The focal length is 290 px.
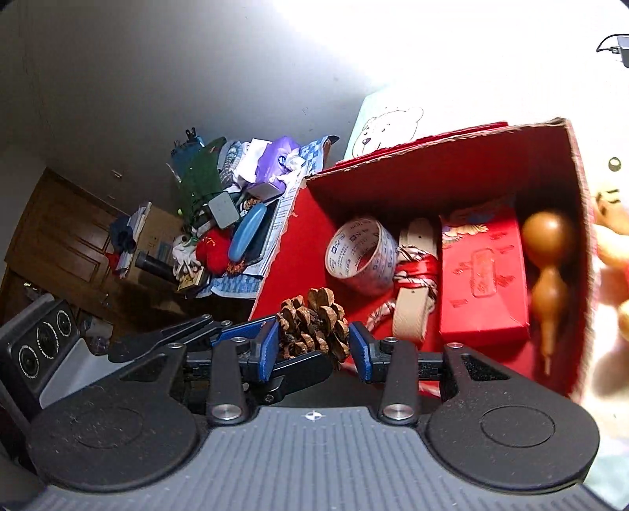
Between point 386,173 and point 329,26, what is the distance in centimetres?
43.3

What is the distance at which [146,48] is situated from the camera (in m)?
0.580

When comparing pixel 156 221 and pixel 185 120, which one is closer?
pixel 185 120

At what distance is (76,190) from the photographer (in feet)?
6.104

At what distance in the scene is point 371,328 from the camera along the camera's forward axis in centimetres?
33.2

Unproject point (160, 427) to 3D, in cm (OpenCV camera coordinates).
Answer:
(-3.1, 3.5, 4.6)

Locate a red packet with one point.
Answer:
(484, 275)

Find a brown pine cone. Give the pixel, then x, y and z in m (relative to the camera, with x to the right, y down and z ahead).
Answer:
[315,326], at (0.000, 0.036, 0.144)

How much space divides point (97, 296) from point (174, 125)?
1.900 metres

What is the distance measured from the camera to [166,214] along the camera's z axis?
3.958 feet

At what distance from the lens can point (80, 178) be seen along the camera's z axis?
5.480ft

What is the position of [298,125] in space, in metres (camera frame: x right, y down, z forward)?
(-0.045, -0.370, 0.782)

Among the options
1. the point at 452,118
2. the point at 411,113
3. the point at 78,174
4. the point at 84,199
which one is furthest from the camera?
the point at 84,199

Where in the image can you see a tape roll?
[362,256]

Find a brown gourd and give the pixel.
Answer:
(547,275)

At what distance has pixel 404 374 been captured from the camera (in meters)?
0.073

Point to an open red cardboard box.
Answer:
[299, 252]

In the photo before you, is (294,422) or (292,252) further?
(292,252)

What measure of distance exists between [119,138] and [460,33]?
136.8cm

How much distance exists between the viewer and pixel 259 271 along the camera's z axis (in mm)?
606

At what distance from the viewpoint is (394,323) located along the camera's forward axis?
277 mm

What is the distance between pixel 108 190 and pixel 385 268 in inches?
85.50

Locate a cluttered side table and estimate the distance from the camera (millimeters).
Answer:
(228, 220), 707 millimeters
